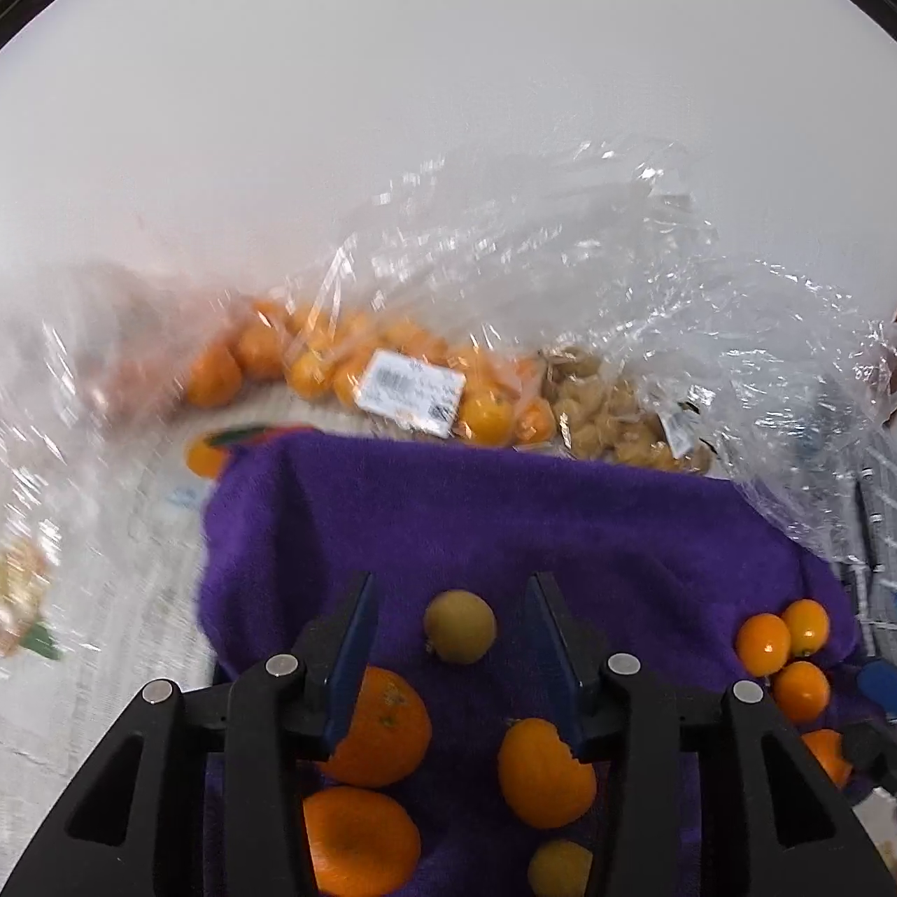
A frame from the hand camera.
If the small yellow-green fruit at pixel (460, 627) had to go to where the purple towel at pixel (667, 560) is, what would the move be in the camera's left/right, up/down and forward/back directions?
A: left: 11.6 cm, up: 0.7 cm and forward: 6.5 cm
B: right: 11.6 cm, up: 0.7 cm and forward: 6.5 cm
B
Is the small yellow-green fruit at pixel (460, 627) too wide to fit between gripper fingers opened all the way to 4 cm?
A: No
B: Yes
A
